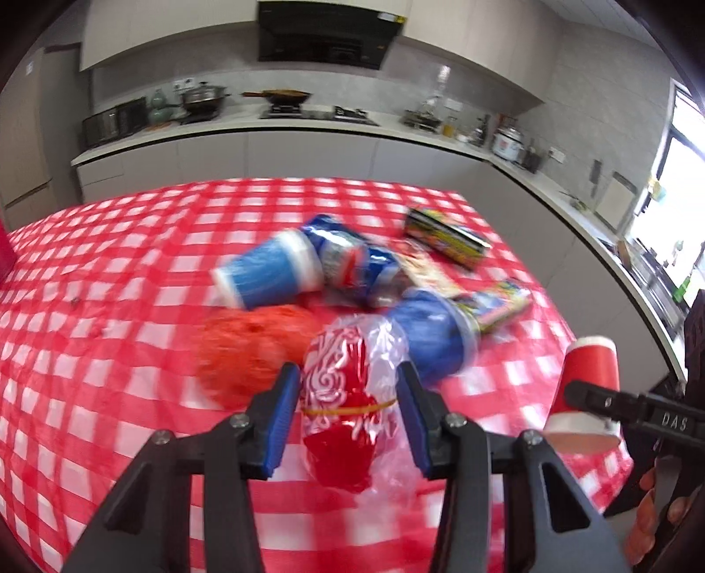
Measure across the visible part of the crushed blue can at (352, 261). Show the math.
Actual span ≈ 5.7 cm
Edges: (336, 289), (366, 238)
Apparent span = sqrt((366 - 336)^2 + (289 - 238)^2) = 59 px
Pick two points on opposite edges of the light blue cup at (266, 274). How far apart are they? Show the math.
Actual span ≈ 8.8 cm
Edges: (220, 294), (316, 254)
Apparent span = sqrt((316 - 220)^2 + (294 - 254)^2) = 104 px
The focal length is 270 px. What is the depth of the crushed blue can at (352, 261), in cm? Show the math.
Distance from the camera = focal length * actual span / apparent span = 270 * 5.7 / 59 = 26.1 cm
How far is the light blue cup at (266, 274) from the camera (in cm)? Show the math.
Distance from the camera = focal length * actual span / apparent span = 270 * 8.8 / 104 = 22.8 cm
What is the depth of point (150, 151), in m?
1.11
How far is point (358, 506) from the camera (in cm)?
14.5
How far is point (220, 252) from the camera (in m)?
0.31
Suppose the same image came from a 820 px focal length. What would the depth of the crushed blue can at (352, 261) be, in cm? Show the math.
Distance from the camera = focal length * actual span / apparent span = 820 * 5.7 / 59 = 79.2 cm
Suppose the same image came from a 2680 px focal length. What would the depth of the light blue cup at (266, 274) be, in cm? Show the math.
Distance from the camera = focal length * actual span / apparent span = 2680 * 8.8 / 104 = 226.8 cm
